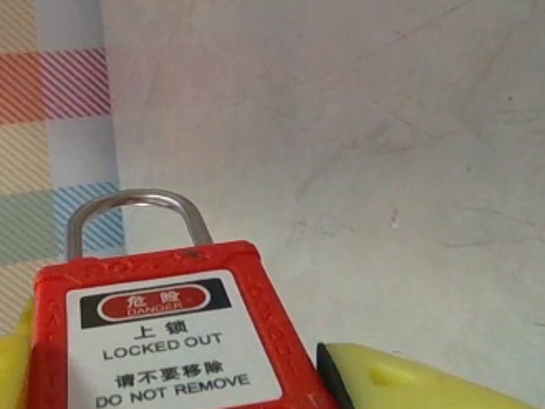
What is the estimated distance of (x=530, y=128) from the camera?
26.4cm

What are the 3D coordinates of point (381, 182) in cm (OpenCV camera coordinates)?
(5.5, -1.2, 34.8)

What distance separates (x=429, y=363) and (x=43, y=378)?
0.28m

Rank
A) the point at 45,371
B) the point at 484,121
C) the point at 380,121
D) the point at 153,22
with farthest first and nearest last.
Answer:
1. the point at 153,22
2. the point at 380,121
3. the point at 484,121
4. the point at 45,371

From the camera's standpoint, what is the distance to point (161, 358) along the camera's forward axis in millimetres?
86

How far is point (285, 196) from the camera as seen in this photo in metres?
0.44

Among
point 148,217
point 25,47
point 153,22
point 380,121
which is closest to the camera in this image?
point 380,121

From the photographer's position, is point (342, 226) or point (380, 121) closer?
point (380, 121)

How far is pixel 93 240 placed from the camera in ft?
2.73

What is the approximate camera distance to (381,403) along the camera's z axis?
0.253ft

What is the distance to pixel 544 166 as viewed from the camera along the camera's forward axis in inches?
10.33

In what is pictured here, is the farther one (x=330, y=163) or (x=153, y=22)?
(x=153, y=22)

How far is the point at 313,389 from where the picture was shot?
3.26 inches

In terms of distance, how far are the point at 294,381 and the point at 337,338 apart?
1.090ft

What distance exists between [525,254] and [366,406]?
22.1cm

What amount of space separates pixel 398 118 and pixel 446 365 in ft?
0.39

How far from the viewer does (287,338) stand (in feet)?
0.30

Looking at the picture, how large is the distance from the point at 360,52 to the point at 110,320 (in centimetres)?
28.0

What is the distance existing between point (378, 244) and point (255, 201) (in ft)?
0.45

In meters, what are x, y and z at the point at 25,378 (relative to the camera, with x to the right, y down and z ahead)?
(-0.030, 0.021, 0.078)

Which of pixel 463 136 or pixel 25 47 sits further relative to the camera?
pixel 25 47

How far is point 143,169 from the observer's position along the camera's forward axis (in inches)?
27.48

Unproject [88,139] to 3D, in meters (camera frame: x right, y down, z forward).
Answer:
(-0.237, -0.083, 0.815)
